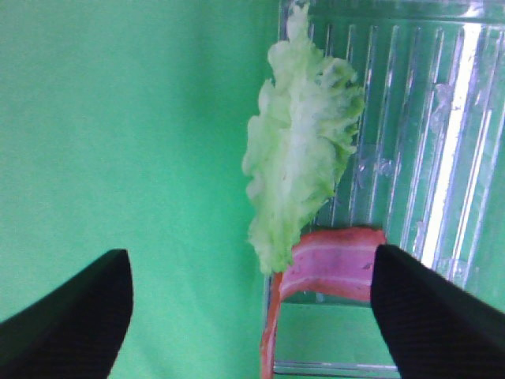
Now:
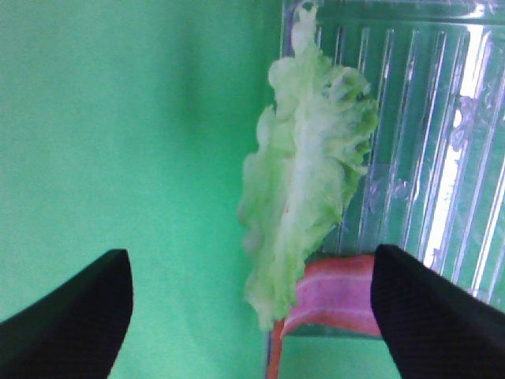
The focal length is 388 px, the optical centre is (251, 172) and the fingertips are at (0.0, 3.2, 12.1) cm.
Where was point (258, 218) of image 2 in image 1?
[260, 172]
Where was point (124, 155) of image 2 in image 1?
[139, 137]
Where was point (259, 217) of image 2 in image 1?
[261, 171]
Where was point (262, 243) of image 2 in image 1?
[263, 195]
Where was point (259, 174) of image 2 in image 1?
[260, 134]
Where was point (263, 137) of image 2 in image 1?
[264, 104]
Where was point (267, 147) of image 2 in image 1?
[267, 113]
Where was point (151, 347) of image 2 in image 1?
[160, 315]
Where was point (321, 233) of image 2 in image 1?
[315, 206]
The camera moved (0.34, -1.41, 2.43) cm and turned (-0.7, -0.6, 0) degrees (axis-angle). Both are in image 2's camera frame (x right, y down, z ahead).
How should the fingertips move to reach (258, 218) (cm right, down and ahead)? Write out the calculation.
Same point in image 1: (260, 172)
Lens distortion: small
Without the rotation = (260, 172) rotated by (0.7, 0.6, 0) degrees = (264, 167)
Shift in y = 167 − 218 = -51 px
Pixels from centre = 167 − 172 = -5 px
Depth = (focal length × move down − pixels from centre × move ahead) / shift = (388 × (-1.41) − (-5) × 2.43) / (-51) = (-547.08 − (-12.15)) / (-51) = -534.93 / (-51) = 10.5 cm
Right of the camera = (x − centre x) × depth / focal length = (258 − 251) × 10.5 / 388 = 0.2 cm
Down from the camera = (y − centre y) × depth / focal length = (218 − 172) × 10.5 / 388 = 1.2 cm
Offset = (right, down, depth) − fingertips = (0.2, 1.2, 10.5) − (0.0, 3.2, 12.1) = (0.2, -2.0, -1.6) cm
Between the fingers? no
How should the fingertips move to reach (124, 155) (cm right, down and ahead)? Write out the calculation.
Same point in image 1: (139, 137)
Lens distortion: small
Without the rotation = (139, 137) rotated by (0.7, 0.6, 0) degrees = (143, 132)
Shift in y = 132 − 155 = -23 px
Pixels from centre = 132 − 172 = -40 px
Depth = (focal length × move down − pixels from centre × move ahead) / shift = (388 × (-1.41) − (-40) × 2.43) / (-23) = (-547.08 − (-97.2)) / (-23) = -449.88 / (-23) = 19.6 cm
Right of the camera = (x − centre x) × depth / focal length = (124 − 251) × 19.6 / 388 = -6.4 cm
Down from the camera = (y − centre y) × depth / focal length = (155 − 172) × 19.6 / 388 = -0.9 cm
Offset = (right, down, depth) − fingertips = (-6.4, -0.9, 19.6) − (0.0, 3.2, 12.1) = (-6.4, -4.1, 7.5) cm
Between the fingers? no
